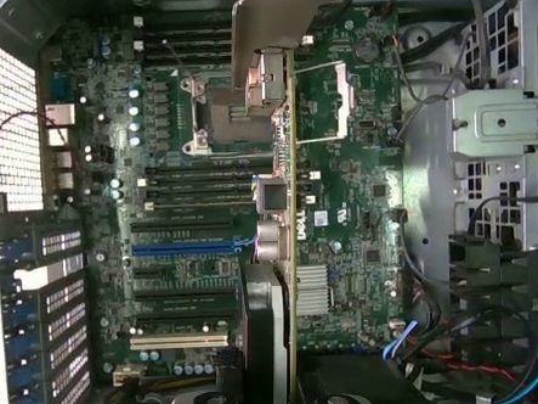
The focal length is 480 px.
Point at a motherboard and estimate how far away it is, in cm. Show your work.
Location: (176, 179)
Edge pixels: (60, 199), (401, 183)
Size in the image = √((401 − 60)² + (199 − 183)²) = 341 px
Real size ≈ 30.1 cm
Depth = focal length × real size ÷ size in the image = 480 × 30.1 ÷ 341 = 42.4 cm
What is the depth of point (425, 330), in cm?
43.3
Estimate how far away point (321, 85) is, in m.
0.424
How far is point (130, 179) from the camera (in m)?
0.424
